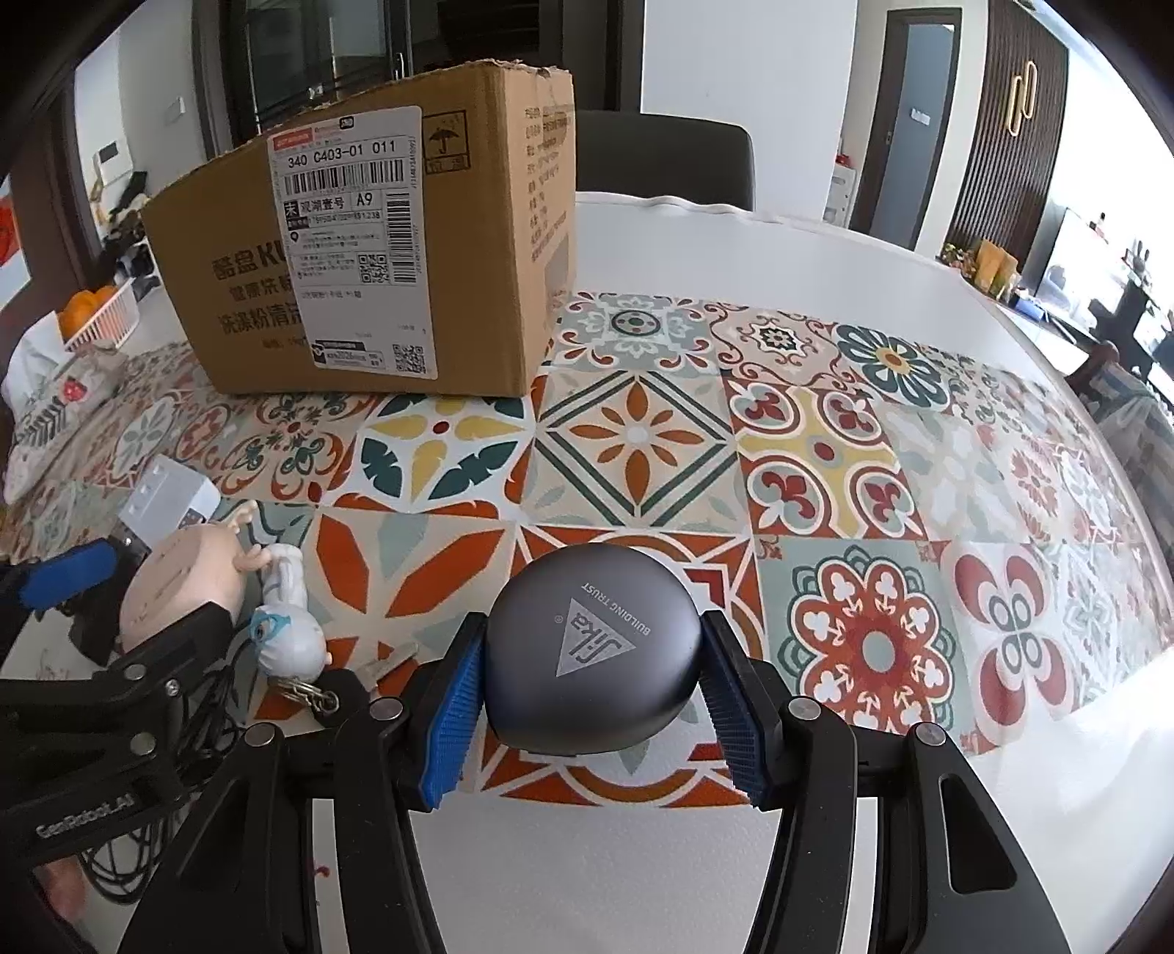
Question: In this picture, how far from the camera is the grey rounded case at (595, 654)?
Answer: 97 millimetres

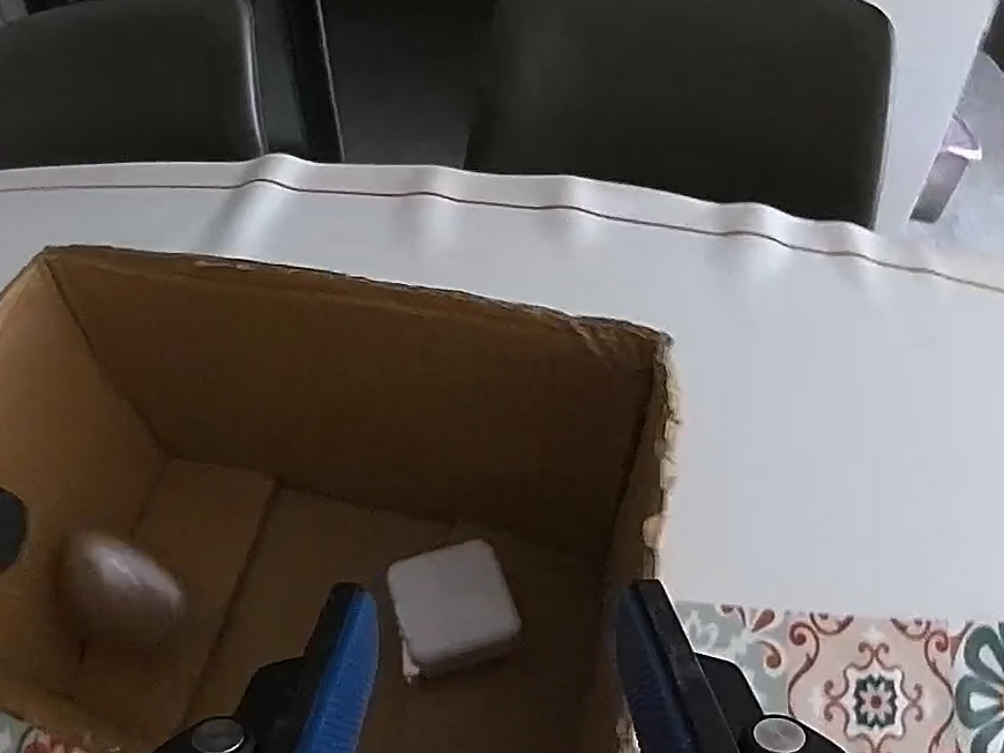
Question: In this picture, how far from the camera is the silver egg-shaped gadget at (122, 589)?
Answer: 263 millimetres

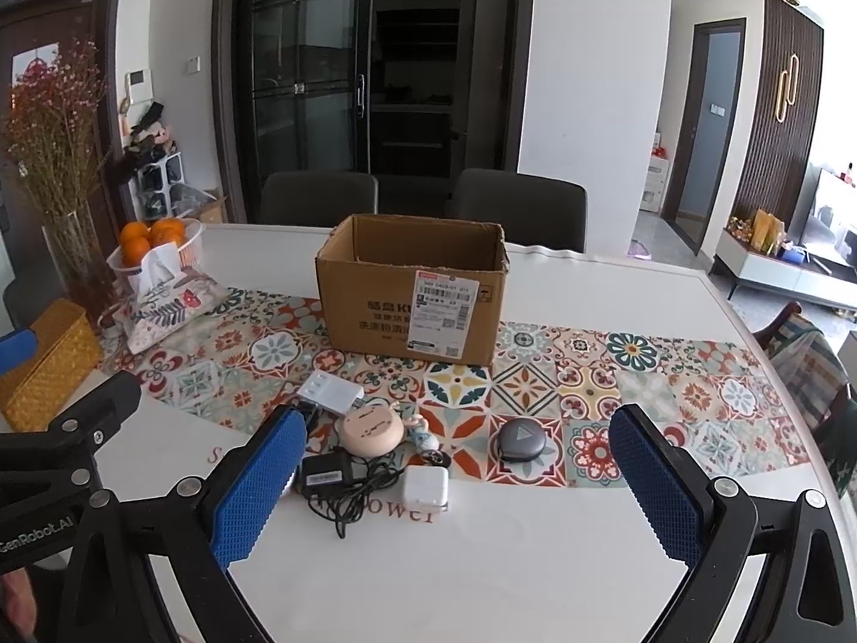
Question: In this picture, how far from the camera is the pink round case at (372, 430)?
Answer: 374 millimetres

